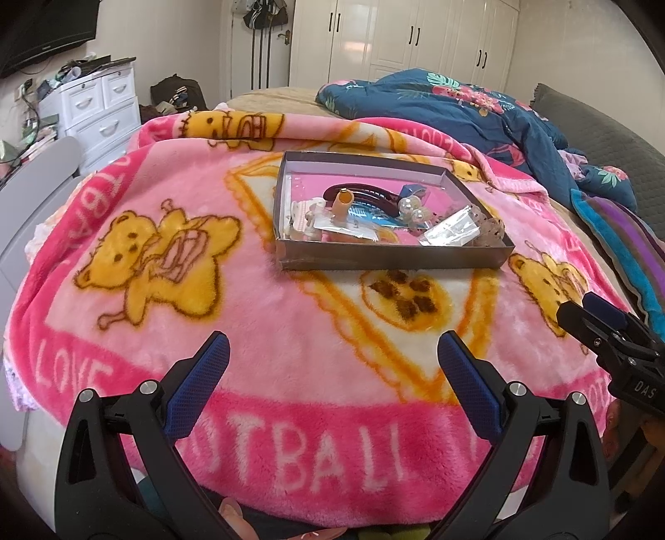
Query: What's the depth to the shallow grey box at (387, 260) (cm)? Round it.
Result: 26 centimeters
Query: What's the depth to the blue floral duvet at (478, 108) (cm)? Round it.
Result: 53 centimeters
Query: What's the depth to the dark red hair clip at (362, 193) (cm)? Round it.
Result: 34 centimeters
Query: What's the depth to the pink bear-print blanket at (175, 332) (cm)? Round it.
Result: 18 centimeters
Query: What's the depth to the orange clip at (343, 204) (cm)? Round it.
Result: 25 centimeters
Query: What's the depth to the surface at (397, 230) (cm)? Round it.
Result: 32 centimeters
